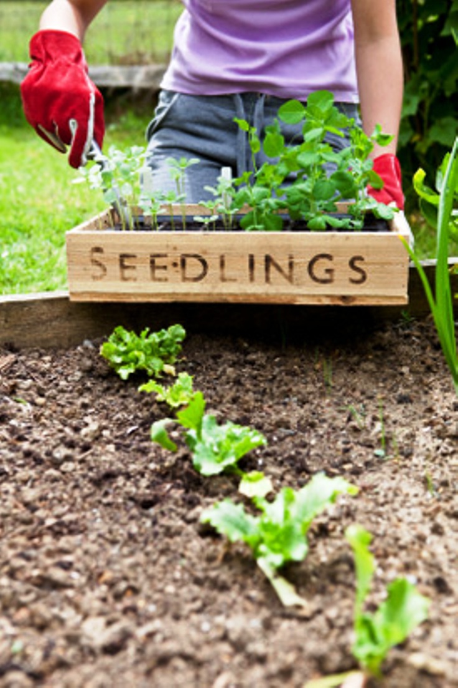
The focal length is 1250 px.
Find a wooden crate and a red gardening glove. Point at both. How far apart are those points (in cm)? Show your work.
Wooden crate: pixel (237, 265), depth ≈ 159.4 cm
Red gardening glove: pixel (61, 96), depth ≈ 176.4 cm
Gap in the image plane ≈ 35.1 cm
Depth gap = 176.4 - 159.4 = 17.0 cm
Total distance = √(gap in the image plane² + depth gap²) = √(35.1² + 17.0²) = 39.0 cm
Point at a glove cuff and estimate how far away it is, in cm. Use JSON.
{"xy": [56, 47], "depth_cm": 180.1}
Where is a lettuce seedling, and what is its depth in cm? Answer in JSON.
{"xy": [278, 526], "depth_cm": 123.3}
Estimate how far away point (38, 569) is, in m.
1.252
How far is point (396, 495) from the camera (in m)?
1.360
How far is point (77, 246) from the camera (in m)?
1.608
